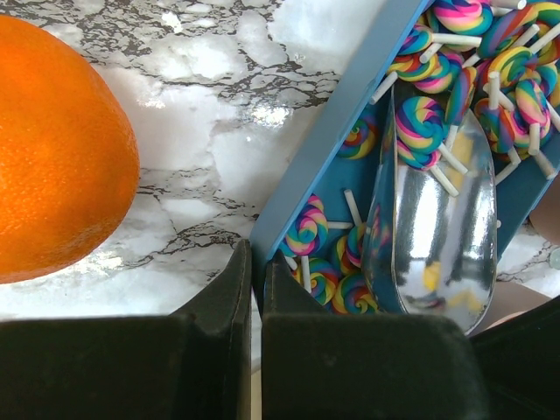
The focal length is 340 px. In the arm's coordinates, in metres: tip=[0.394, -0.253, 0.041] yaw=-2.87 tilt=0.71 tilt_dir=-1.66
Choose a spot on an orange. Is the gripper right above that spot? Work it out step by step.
Orange: pixel (68, 152)
Going straight down, the gripper lands at: (256, 242)
Gap right in the image ≈ -0.060 m
Gap up in the image ≈ 0.048 m
Image right, in the arm's axes = (cos(yaw), sin(yaw)) = (cos(-2.87), sin(-2.87)) = (-0.963, -0.268)
Image up, in the arm's axes = (-sin(yaw), cos(yaw)) = (0.268, -0.963)
Move = gap right * image right + gap up * image up = -0.060 * (-0.963, -0.268) + 0.048 * (0.268, -0.963) = (0.071, -0.030) m
New position = tip + move = (0.394, -0.253) + (0.071, -0.030) = (0.465, -0.283) m
Distance to move = sqrt(0.071^2 + (-0.030)^2) = 0.077 m
Lined up (within 0.02 m)? 0.077 >= 0.02, so no
